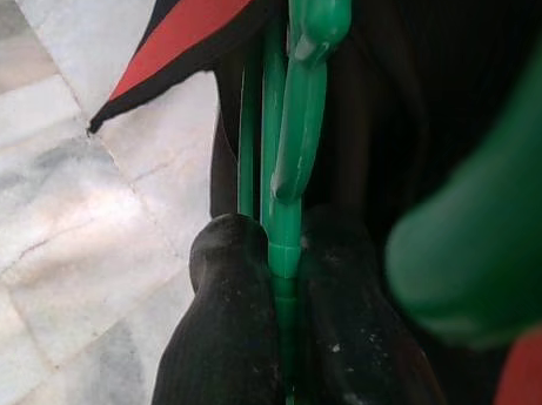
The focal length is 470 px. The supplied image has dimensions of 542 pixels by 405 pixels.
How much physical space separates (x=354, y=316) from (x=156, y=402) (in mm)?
29

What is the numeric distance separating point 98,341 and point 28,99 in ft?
1.658

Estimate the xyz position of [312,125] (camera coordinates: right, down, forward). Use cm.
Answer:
(0.6, -1.1, 6.9)

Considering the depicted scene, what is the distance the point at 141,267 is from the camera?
827mm

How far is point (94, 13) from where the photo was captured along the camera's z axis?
38.68 inches

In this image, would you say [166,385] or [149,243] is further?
[149,243]

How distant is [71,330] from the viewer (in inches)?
31.02

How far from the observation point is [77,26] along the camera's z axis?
972 mm

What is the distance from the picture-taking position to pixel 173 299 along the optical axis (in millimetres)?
811

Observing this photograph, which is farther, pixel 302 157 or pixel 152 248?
pixel 152 248

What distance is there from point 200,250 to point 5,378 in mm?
848

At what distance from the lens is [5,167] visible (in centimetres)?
87.4

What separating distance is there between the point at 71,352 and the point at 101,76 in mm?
536

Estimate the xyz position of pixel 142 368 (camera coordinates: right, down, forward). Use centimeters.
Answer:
(-21.1, 27.4, 77.4)

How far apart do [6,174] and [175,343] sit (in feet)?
3.106

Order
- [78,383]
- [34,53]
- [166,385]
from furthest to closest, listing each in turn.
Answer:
[34,53]
[78,383]
[166,385]

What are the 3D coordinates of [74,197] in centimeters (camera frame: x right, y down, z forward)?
(-36.6, -0.9, 86.1)

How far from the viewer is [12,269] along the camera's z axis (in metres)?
0.816

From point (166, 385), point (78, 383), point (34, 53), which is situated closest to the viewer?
point (166, 385)

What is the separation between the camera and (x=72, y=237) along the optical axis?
837mm

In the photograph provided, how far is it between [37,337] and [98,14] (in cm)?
66.9

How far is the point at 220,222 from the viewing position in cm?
8.8

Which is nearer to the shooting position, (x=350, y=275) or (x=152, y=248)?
(x=350, y=275)
